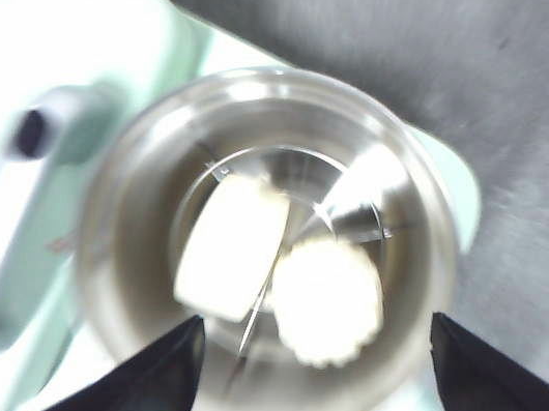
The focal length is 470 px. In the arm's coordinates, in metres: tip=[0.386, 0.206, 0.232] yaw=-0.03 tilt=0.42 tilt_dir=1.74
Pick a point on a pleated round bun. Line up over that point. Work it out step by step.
Pleated round bun: at (328, 300)
Where the gripper would land: (333, 293)
Gap right in the image: about -0.003 m
Gap up in the image: about -0.003 m
Image right, in the arm's axes = (cos(yaw), sin(yaw)) = (cos(-0.03), sin(-0.03)) = (1.000, -0.030)
Image up, in the arm's axes = (-sin(yaw), cos(yaw)) = (0.030, 1.000)
Move = gap right * image right + gap up * image up = -0.003 * (1.000, -0.030) + (-0.003) * (0.030, 1.000) = (-0.003, -0.003) m
Goal = tip + move = (0.386, 0.206) + (-0.003, -0.003) = (0.383, 0.203) m
Distance to move = sqrt((-0.003)^2 + (-0.003)^2) = 0.004 m
Lined up before moving (within 0.02 m)? 0.004 < 0.02, so yes
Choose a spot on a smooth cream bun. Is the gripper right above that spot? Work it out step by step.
Smooth cream bun: at (232, 244)
Where the gripper would land: (333, 293)
Gap right in the image: about -0.044 m
Gap up in the image: about 0.021 m
Image right, in the arm's axes = (cos(yaw), sin(yaw)) = (cos(-0.03), sin(-0.03)) = (1.000, -0.030)
Image up, in the arm's axes = (-sin(yaw), cos(yaw)) = (0.030, 1.000)
Move = gap right * image right + gap up * image up = -0.044 * (1.000, -0.030) + 0.021 * (0.030, 1.000) = (-0.043, 0.022) m
Goal = tip + move = (0.386, 0.206) + (-0.043, 0.022) = (0.343, 0.228) m
Distance to move = sqrt((-0.043)^2 + 0.022^2) = 0.048 m
Lined up (within 0.02 m)? 0.048 >= 0.02, so no
